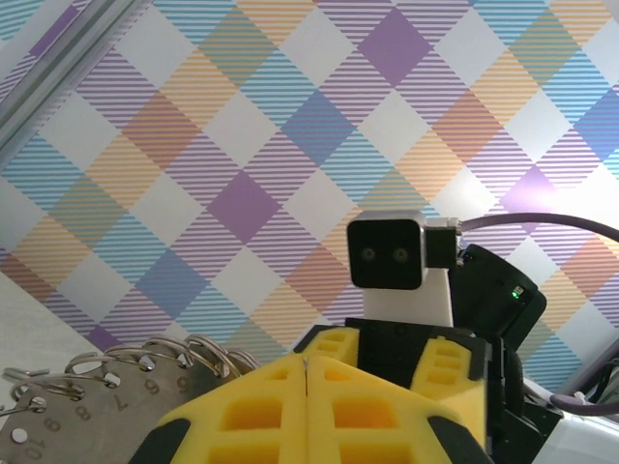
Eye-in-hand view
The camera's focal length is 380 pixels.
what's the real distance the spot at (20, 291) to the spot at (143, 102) 0.327 m or so.
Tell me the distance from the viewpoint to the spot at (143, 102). I'd estimate 0.587 m.
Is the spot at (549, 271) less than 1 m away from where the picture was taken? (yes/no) yes
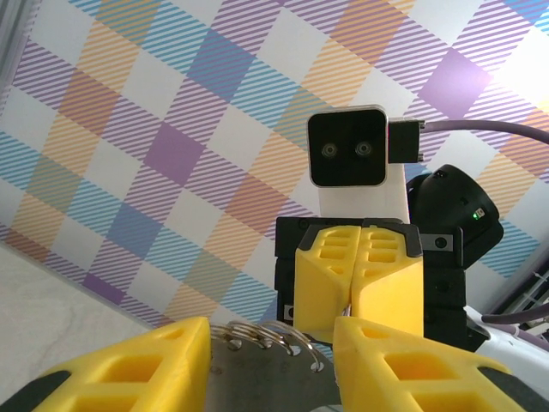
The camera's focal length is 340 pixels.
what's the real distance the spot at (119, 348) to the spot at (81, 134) 0.649 m or so.
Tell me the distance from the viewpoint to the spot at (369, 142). I'd estimate 0.178 m.
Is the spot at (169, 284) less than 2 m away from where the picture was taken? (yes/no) yes
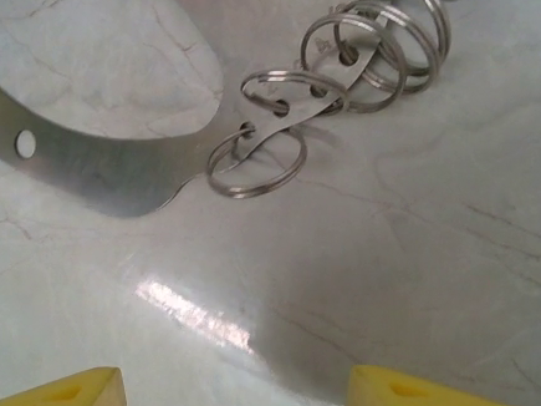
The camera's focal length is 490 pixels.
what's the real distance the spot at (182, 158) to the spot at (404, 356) 0.070 m or so.
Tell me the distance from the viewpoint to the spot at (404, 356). I'd estimate 0.108 m.
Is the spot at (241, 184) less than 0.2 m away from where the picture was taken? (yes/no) yes
